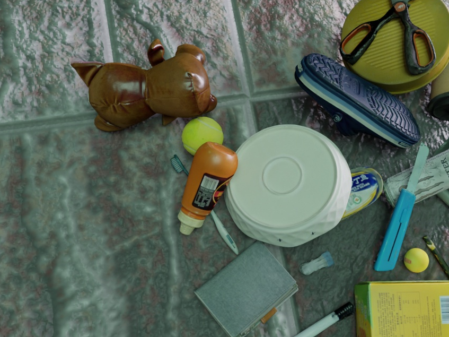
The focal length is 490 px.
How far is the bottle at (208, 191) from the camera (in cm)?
74.3
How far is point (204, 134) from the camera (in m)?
0.746
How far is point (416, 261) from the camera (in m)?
0.792
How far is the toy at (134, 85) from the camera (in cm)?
75.5
